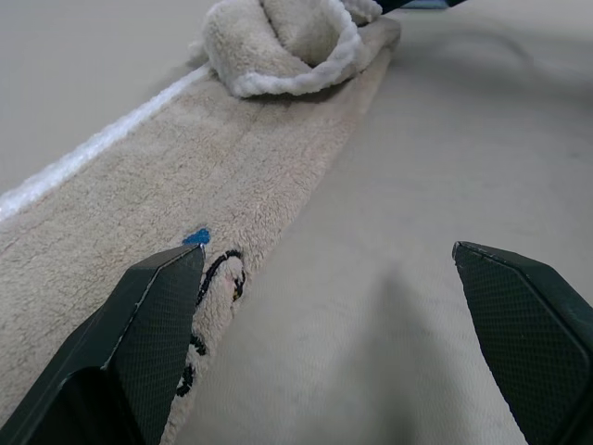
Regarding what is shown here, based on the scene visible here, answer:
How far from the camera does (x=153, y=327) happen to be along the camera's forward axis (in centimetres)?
6.9

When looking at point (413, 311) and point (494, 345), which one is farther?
point (413, 311)

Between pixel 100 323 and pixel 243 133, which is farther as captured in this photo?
pixel 243 133

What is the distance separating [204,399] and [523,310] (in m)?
0.080

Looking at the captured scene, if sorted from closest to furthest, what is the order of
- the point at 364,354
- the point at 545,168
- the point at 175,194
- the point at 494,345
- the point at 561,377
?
the point at 561,377 < the point at 494,345 < the point at 364,354 < the point at 175,194 < the point at 545,168

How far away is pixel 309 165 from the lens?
0.159 metres

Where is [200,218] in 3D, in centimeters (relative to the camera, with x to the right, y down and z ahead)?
(-3.4, -0.2, 13.0)

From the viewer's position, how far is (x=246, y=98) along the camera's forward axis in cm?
18.9

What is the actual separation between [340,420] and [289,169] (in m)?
0.096

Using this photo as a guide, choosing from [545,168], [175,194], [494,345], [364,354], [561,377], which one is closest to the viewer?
[561,377]

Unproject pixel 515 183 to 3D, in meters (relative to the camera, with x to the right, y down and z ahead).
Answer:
(0.099, -0.018, 0.163)

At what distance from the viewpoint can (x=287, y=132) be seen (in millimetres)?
171

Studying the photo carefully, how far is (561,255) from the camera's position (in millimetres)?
134

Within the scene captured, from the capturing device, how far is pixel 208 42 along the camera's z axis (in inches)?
7.34

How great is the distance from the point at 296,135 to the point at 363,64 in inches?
2.66

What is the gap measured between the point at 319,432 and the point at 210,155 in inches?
4.39

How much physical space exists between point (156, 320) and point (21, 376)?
0.046 m

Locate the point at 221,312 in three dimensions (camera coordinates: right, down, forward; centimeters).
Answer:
(-2.3, 2.7, 11.1)

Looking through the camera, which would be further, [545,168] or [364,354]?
[545,168]

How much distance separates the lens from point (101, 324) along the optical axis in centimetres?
6.2

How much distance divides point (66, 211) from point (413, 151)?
149mm

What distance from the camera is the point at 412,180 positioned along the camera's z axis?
16.2 cm

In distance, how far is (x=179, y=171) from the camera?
0.477 ft
